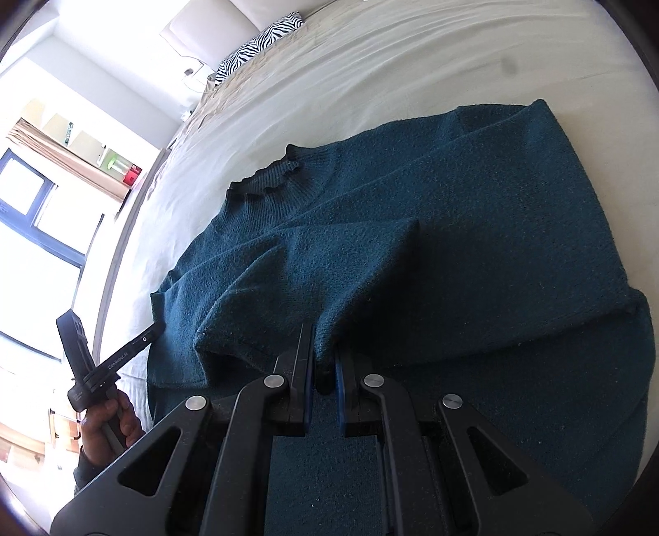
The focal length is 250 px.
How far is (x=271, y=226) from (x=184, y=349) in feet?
0.54

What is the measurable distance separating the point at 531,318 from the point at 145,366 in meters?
0.46

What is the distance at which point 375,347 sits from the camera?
0.453 feet

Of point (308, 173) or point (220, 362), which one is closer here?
point (220, 362)

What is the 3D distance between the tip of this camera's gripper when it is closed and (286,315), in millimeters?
43

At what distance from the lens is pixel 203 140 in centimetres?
58.7

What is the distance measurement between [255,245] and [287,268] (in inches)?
2.49

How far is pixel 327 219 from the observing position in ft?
0.65

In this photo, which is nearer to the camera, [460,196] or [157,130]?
[460,196]

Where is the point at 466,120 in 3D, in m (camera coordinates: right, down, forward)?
(0.114, -0.118, 0.157)

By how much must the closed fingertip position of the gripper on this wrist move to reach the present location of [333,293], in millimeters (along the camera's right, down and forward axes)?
(4, -21, 22)

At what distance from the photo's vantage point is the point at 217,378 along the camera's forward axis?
191mm

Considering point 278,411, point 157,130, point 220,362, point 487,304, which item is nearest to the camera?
point 278,411

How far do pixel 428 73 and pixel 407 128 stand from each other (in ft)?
0.37

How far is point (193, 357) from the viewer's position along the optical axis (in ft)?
0.74

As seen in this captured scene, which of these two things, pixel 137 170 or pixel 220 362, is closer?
pixel 220 362

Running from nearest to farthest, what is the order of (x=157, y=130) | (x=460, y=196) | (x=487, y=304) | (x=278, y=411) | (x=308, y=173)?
(x=278, y=411) < (x=487, y=304) < (x=460, y=196) < (x=308, y=173) < (x=157, y=130)

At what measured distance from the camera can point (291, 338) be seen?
0.508 ft

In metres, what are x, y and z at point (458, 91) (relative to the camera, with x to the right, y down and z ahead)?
(0.132, -0.173, 0.182)

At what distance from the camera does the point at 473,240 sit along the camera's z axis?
13.1 centimetres

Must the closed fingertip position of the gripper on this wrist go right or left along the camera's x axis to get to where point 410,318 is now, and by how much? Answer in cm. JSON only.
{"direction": "right", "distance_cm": 4.7}

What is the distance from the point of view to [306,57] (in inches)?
17.99

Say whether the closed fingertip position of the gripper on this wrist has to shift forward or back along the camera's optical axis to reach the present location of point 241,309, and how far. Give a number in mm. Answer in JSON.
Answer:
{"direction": "forward", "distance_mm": 43}

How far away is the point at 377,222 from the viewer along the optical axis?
0.17 meters

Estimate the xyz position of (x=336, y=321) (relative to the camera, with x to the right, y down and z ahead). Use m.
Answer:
(0.006, 0.025, 0.118)

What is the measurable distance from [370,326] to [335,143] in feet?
0.60

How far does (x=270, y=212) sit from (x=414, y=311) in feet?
0.58
